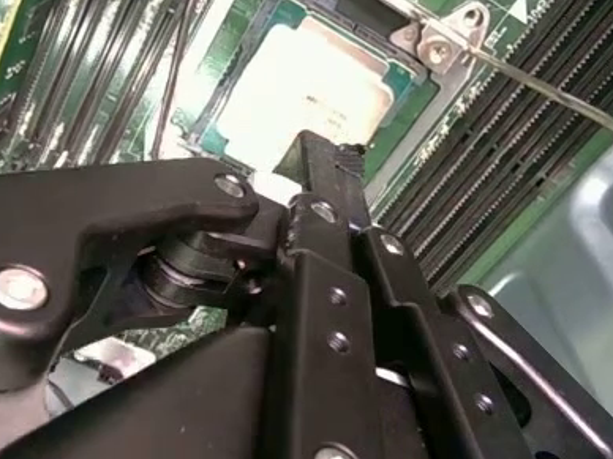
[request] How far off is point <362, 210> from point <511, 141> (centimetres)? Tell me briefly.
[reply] 8 cm
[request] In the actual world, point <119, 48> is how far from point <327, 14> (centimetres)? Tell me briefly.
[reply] Around 6 cm, point to point.
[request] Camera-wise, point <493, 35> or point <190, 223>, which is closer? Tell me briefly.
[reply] Pretty sure it's point <190, 223>.
